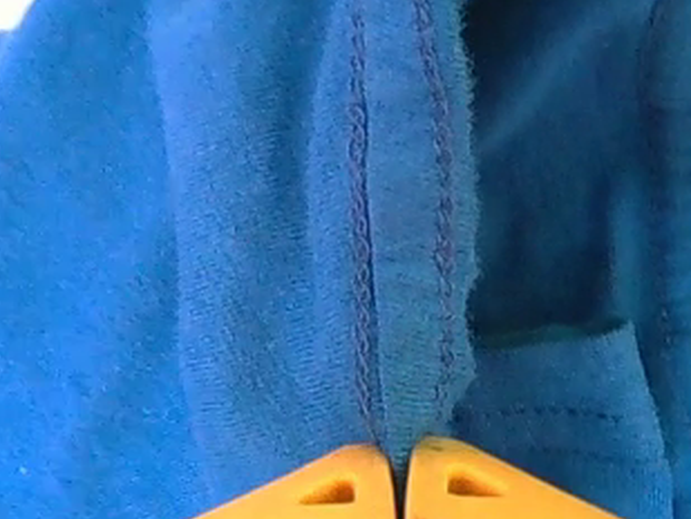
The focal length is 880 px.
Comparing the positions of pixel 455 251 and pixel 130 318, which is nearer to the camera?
pixel 455 251

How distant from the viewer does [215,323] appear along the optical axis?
11.8cm

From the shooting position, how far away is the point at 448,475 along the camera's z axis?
0.09 meters

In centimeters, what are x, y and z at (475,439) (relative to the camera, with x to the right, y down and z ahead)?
(1.9, 2.6, 12.9)

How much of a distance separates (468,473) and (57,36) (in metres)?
0.10

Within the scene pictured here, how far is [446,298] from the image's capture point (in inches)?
3.95

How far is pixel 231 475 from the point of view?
11.9 centimetres

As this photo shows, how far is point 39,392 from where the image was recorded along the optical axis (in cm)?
15.2

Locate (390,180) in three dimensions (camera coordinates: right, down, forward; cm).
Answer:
(0.5, -0.9, 10.0)

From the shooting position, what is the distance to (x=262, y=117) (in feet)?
0.37

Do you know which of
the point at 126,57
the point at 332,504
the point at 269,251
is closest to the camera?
the point at 332,504

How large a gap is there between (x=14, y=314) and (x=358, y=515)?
9.4cm

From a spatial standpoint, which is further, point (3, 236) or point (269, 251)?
point (3, 236)

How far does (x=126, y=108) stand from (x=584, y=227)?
0.07 metres

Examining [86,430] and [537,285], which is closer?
[537,285]

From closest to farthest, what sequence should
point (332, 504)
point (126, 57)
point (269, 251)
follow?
1. point (332, 504)
2. point (269, 251)
3. point (126, 57)

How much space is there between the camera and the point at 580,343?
0.12m

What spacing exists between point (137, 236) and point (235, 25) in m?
0.04

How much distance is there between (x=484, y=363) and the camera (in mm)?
128

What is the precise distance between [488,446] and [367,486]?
0.161ft

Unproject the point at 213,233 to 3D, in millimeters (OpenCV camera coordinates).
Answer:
(-17, -4, 118)

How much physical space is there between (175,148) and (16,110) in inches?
1.47

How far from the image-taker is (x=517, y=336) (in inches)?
5.05
